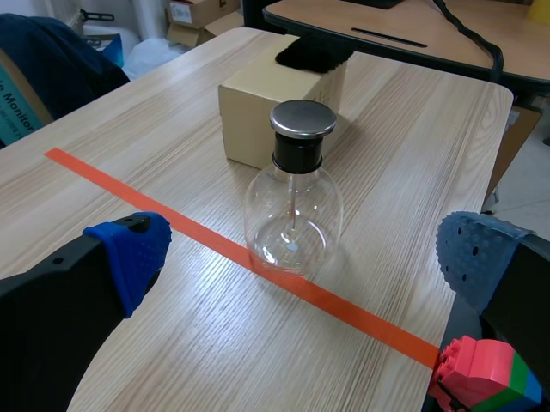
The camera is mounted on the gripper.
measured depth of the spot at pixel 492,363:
240 millimeters
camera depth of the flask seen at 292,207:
285 millimeters
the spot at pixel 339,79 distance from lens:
464 millimeters
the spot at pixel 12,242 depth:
362 millimeters
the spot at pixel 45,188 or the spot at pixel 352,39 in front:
the spot at pixel 45,188
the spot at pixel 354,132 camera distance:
491 millimeters
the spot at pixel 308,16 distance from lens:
805 millimeters
